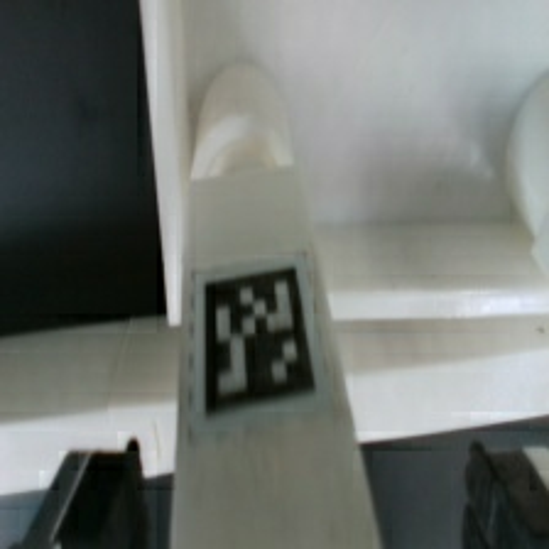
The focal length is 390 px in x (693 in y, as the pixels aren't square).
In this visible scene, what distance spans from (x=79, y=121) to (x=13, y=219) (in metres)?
0.04

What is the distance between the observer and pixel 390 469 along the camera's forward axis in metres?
0.21

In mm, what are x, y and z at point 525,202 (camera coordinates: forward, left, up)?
(145, -92, 14)

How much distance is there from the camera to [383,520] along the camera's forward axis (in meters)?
0.22

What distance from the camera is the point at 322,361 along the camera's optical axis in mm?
75

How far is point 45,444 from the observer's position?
145 mm

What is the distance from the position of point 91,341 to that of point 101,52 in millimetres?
68

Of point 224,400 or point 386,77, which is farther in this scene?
point 386,77

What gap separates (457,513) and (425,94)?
149 mm

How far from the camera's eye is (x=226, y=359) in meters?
0.07

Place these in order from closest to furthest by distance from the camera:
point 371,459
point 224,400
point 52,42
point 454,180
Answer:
point 224,400, point 52,42, point 454,180, point 371,459

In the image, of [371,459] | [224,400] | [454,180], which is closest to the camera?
[224,400]

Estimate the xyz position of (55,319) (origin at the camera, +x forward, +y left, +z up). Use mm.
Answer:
(164, 94, -12)

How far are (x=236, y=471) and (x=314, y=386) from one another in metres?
0.02

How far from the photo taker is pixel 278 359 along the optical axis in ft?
0.25

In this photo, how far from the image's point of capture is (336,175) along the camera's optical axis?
0.15 m

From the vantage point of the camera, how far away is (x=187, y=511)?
63 mm

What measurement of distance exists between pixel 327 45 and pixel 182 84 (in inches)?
1.94

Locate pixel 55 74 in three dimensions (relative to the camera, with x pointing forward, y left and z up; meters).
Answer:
(0.133, 0.076, 0.038)

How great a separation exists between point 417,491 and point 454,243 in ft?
0.32

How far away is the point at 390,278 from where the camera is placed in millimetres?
144

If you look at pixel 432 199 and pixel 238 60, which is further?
pixel 432 199
